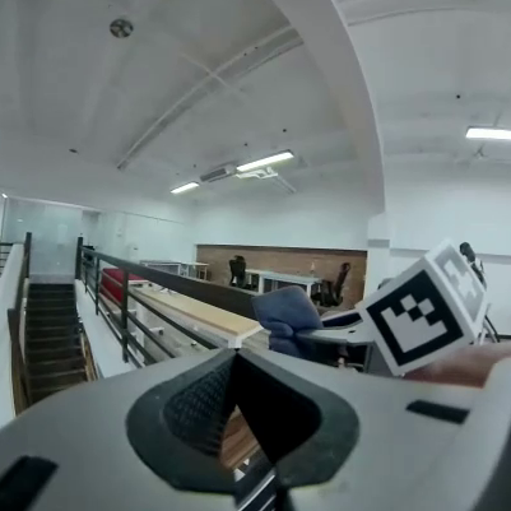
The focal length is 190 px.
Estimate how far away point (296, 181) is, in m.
4.626
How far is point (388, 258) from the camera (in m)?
3.206
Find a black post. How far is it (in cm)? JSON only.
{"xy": [124, 303], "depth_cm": 148.5}
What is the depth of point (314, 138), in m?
3.147
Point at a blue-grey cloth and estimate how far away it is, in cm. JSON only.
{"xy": [286, 311], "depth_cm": 27.0}
